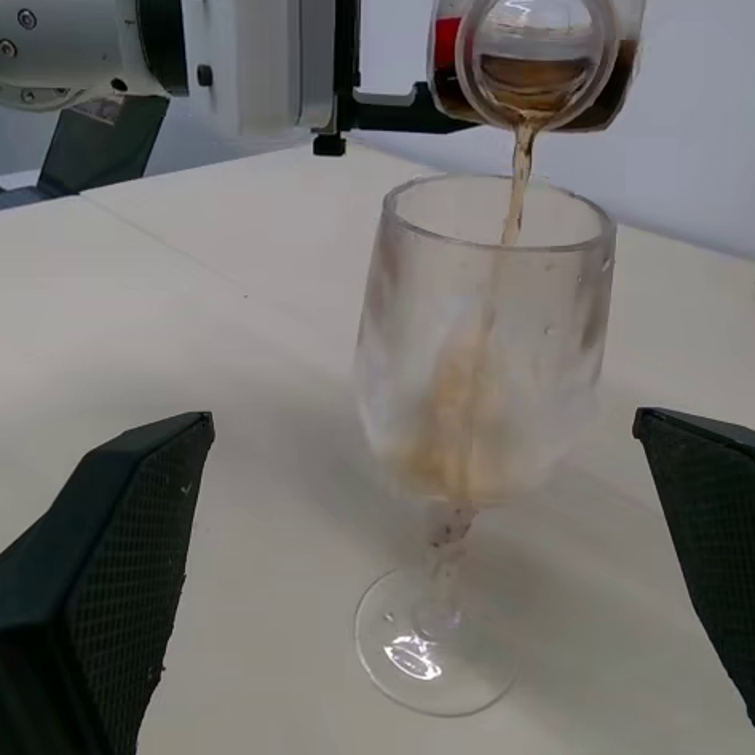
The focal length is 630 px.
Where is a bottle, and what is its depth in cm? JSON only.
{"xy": [546, 53], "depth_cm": 14.8}
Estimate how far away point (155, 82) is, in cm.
22.0
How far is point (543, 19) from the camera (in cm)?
14.5
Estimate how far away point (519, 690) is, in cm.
23.8
